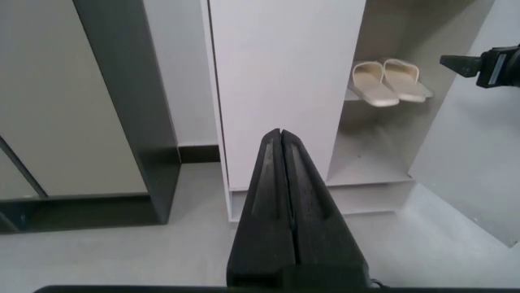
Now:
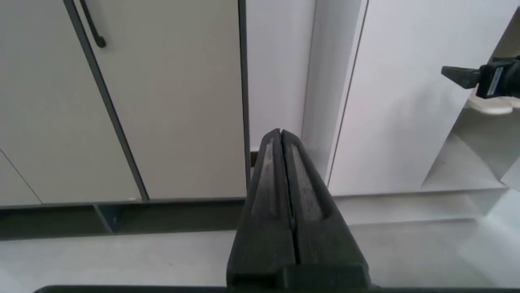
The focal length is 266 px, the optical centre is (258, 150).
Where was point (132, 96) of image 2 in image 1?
out of view
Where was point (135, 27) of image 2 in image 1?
out of view
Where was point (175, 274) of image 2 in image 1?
[77, 271]
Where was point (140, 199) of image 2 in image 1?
[37, 197]
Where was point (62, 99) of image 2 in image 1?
out of view
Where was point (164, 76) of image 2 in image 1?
[16, 71]
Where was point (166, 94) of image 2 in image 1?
[26, 90]
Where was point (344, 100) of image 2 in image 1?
[215, 93]
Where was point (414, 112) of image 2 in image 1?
[296, 105]
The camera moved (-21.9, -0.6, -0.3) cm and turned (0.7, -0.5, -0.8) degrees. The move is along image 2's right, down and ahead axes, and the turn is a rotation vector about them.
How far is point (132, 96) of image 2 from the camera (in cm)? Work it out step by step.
Same point in image 1: out of view, so can't triangulate
Estimated depth ≈ 42.5 cm
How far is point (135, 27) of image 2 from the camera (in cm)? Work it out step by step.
Same point in image 1: out of view, so can't triangulate
Estimated depth ≈ 36.2 cm
